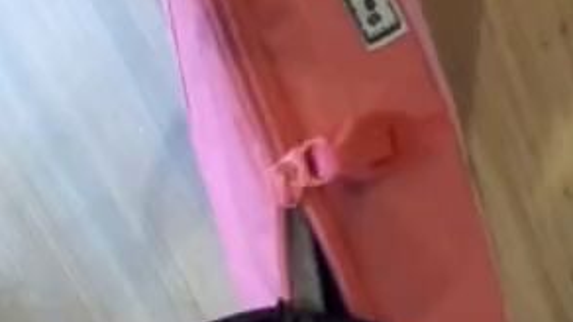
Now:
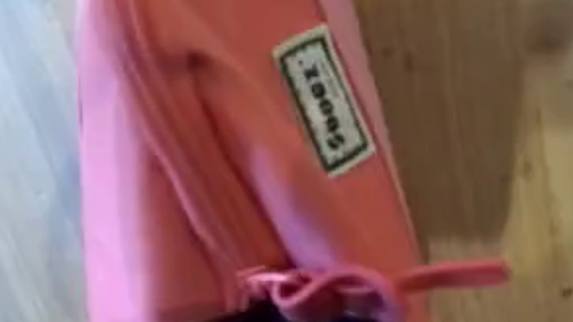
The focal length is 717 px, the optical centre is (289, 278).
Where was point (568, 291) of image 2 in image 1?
out of view
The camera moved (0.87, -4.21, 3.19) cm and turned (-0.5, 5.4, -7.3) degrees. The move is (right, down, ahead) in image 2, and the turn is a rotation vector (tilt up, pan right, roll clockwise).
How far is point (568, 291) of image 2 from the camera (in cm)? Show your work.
In image 1: out of view, so can't triangulate
Depth by eye ≈ 24.4 cm
